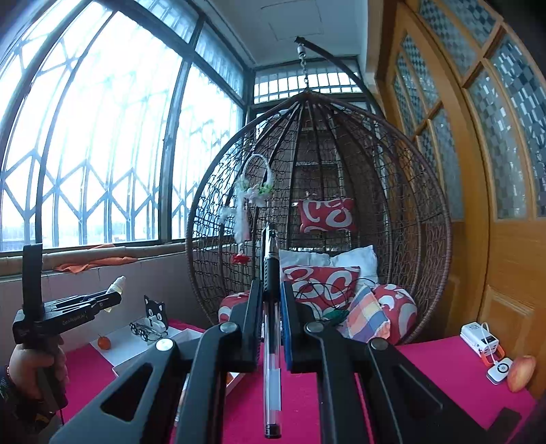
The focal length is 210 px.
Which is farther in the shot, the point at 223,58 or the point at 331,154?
the point at 223,58

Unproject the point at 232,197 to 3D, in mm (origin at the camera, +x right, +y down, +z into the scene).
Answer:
(-184, -155, 982)

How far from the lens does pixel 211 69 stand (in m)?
1.166

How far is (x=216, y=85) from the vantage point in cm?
133.8

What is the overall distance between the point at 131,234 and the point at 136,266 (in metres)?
0.291

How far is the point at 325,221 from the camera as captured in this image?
3.546 feet

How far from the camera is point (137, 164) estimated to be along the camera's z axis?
0.855 metres

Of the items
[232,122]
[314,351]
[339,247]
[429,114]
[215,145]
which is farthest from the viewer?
[232,122]

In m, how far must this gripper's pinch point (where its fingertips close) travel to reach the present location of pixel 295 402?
0.383

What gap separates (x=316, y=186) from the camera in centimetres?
115.9

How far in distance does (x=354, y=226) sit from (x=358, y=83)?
2.573 ft

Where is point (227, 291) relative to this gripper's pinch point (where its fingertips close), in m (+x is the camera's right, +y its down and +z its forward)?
(-0.194, 0.229, 0.751)

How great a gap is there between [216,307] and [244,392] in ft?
1.400

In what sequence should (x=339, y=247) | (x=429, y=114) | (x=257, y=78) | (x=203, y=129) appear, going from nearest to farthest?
(x=429, y=114)
(x=339, y=247)
(x=203, y=129)
(x=257, y=78)

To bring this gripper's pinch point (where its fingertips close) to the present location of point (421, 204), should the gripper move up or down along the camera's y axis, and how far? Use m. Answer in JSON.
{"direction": "up", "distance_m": 0.141}

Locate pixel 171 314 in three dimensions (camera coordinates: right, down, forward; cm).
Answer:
(-44.8, 37.6, 81.1)

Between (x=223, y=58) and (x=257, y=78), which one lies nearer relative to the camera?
(x=223, y=58)

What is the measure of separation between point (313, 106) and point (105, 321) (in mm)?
1147

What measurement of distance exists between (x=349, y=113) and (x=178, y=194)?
1.044 m

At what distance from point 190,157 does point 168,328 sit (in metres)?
1.063

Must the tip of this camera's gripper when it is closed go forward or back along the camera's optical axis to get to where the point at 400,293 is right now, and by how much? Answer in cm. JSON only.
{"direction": "forward", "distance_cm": 44.5}

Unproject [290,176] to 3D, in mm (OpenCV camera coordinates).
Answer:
(104, -295, 1120)

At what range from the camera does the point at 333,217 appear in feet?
3.493

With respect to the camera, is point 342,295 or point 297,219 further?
point 297,219

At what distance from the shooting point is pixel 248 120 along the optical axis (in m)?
1.765

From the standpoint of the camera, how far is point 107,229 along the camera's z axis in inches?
28.46

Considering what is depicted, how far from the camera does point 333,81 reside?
1694 millimetres
